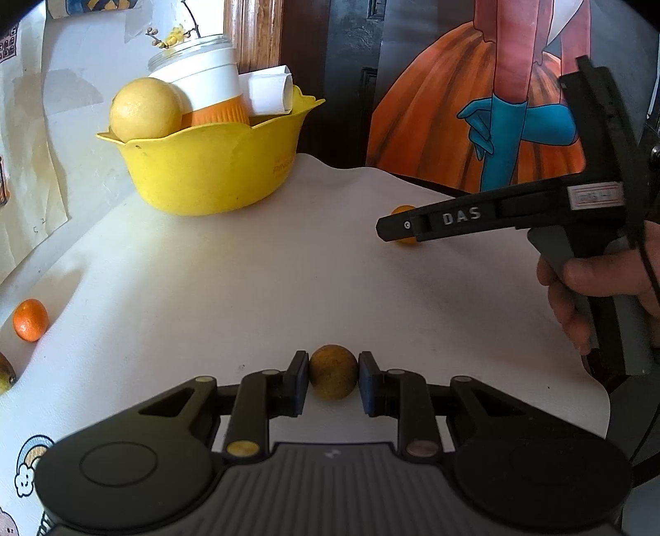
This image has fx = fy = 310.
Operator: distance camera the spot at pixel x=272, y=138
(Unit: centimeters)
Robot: 21.7
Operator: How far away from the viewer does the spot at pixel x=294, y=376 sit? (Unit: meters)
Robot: 0.110
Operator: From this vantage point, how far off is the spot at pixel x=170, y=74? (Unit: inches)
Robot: 6.7
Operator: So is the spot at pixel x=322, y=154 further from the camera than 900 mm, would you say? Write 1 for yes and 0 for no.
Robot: 0
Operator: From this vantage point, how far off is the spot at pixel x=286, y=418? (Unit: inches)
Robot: 5.7
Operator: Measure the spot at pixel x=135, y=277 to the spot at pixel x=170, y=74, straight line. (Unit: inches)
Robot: 6.4
